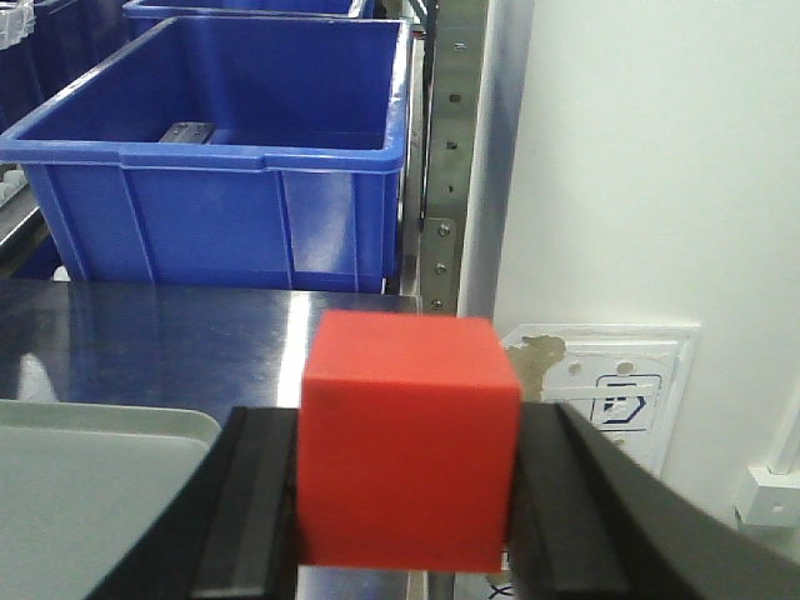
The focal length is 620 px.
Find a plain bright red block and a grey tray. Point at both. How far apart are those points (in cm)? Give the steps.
Plain bright red block: at (409, 409), depth ≈ 8.9 cm
Grey tray: at (90, 471), depth ≈ 37.7 cm
Gap in the image plane ≈ 21.2 cm
Depth gap = 37.7 - 8.9 = 28.8 cm
Total distance = √(gap in the image plane² + depth gap²) = √(21.2² + 28.8²) = 35.8 cm
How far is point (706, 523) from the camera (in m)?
0.081
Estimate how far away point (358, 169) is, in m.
0.498
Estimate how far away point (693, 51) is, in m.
0.660
